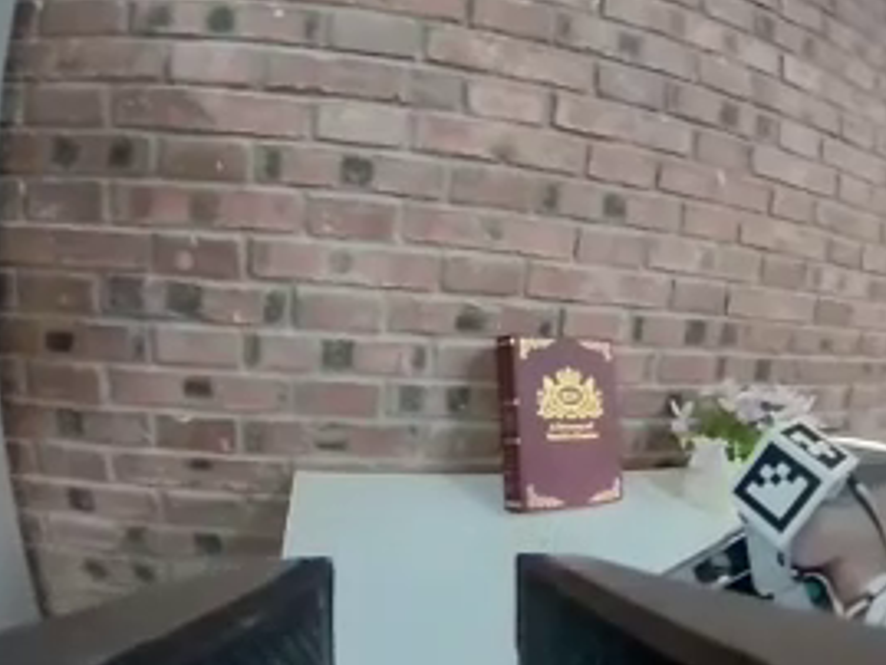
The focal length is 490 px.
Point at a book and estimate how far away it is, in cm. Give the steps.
Position in the image: (561, 432)
Opposite edges: (559, 340), (559, 508)
Span in the image = 508 − 340 = 168 px
Real span ≈ 21.4 cm
Depth = focal length × real span / span in the image = 490 × 21.4 / 168 = 62.4 cm
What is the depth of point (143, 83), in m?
0.53
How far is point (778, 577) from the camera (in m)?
0.30
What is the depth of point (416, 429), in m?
0.67
